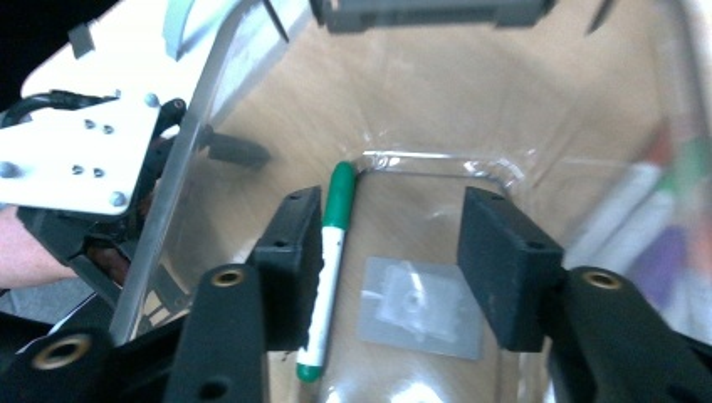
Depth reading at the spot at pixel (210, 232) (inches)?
10.7
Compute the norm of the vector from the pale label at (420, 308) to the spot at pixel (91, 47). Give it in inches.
16.5
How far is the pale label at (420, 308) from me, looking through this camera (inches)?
8.6
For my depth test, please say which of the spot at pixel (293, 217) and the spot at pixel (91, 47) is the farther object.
spot at pixel (91, 47)
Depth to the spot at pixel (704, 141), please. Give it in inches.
3.7
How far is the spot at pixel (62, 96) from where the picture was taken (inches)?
6.7
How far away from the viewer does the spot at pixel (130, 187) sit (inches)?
6.2
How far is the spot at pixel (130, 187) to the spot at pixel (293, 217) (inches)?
4.3
